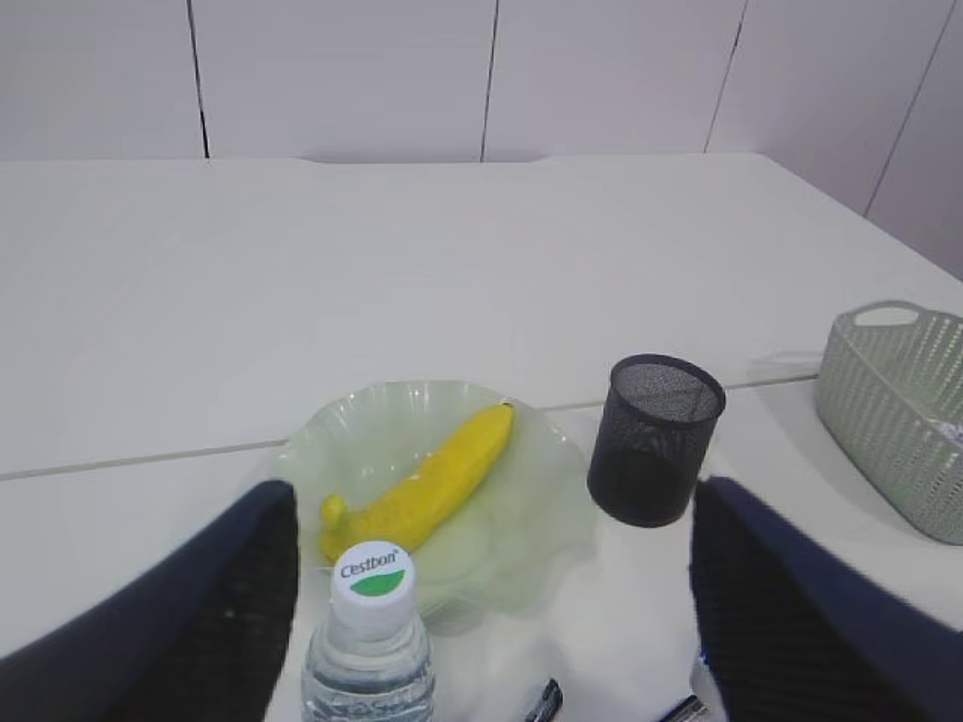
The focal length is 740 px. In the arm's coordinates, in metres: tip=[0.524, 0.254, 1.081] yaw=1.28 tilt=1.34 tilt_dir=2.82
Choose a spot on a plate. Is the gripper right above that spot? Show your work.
Plate: pixel (557, 513)
Where the gripper would land: below the image
Error right in the image: about 0.091 m
Error up in the image: about 0.280 m
Image right, in the arm's axes = (cos(yaw), sin(yaw)) = (cos(1.28), sin(1.28)) = (0.287, 0.958)
Image up, in the arm's axes = (-sin(yaw), cos(yaw)) = (-0.958, 0.287)
Move = error right * image right + error up * image up = 0.091 * (0.287, 0.958) + 0.280 * (-0.958, 0.287) = (-0.242, 0.168) m
Target = tip + move = (0.524, 0.254) + (-0.242, 0.168) = (0.282, 0.422) m
Distance to move = sqrt((-0.242)^2 + 0.168^2) = 0.295 m
Lined up (within 0.02 m)? 0.295 >= 0.02, so no
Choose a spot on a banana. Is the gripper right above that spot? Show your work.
Banana: pixel (429, 479)
Where the gripper would land: below the image
Error right in the image: about -0.002 m
Error up in the image: about 0.291 m
Image right, in the arm's axes = (cos(yaw), sin(yaw)) = (cos(1.28), sin(1.28)) = (0.287, 0.958)
Image up, in the arm's axes = (-sin(yaw), cos(yaw)) = (-0.958, 0.287)
Move = error right * image right + error up * image up = -0.002 * (0.287, 0.958) + 0.291 * (-0.958, 0.287) = (-0.279, 0.082) m
Target = tip + move = (0.524, 0.254) + (-0.279, 0.082) = (0.245, 0.336) m
Distance to move = sqrt((-0.279)^2 + 0.082^2) = 0.291 m
Lined up (within 0.02 m)? 0.291 >= 0.02, so no
